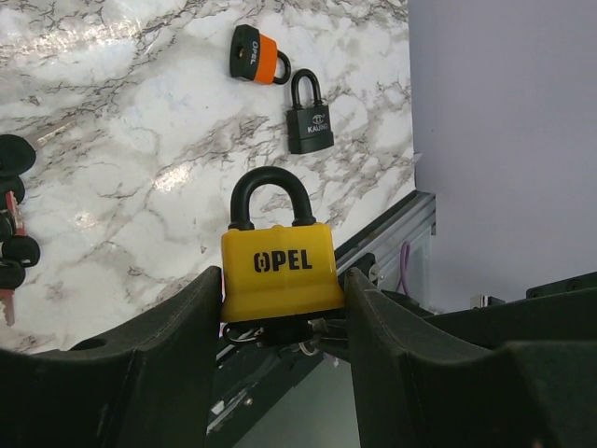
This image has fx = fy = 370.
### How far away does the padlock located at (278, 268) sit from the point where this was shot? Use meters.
It's roughly 0.136 meters from the lens.

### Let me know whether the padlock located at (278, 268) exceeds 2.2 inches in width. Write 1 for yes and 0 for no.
0

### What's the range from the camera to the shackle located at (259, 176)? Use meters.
Around 0.152 meters.

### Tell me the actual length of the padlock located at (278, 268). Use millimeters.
Roughly 62 millimeters at its longest.

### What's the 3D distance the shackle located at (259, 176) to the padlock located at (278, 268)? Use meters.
Around 0.041 meters.

